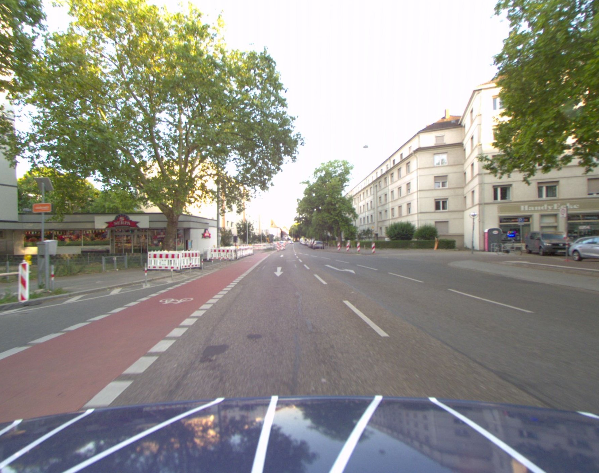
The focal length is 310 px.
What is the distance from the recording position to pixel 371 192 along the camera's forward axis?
69192 millimetres

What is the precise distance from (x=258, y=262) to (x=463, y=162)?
31708 millimetres

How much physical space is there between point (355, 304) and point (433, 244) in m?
30.2

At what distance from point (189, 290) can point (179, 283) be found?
8.56 ft

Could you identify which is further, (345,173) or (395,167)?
(345,173)

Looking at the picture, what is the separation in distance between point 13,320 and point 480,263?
2150 cm

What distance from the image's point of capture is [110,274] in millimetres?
15985

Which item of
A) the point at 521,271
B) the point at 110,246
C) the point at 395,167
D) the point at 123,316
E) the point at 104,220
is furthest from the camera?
the point at 395,167

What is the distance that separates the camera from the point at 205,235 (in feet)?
112

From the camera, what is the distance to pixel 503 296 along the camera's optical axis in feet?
30.6

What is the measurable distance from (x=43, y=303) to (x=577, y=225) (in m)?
40.0

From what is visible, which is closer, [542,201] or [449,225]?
[542,201]

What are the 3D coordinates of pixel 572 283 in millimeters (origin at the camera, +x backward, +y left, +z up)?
(-12021, -9861, -1710)

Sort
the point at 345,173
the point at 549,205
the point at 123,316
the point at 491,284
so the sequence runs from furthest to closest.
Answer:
the point at 345,173 → the point at 549,205 → the point at 491,284 → the point at 123,316

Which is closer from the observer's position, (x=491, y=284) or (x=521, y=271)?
(x=491, y=284)

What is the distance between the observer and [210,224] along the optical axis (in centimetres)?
3608

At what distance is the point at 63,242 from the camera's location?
25.0m

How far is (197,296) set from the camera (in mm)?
9396

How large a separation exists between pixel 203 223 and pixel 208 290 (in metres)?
19.5

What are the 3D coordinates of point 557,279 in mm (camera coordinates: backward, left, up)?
(-12901, -10021, -1708)

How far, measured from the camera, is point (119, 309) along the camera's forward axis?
7.73 m

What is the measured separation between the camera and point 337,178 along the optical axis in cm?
5517

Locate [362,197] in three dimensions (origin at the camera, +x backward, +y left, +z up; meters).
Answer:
(-77.83, -14.98, 9.68)
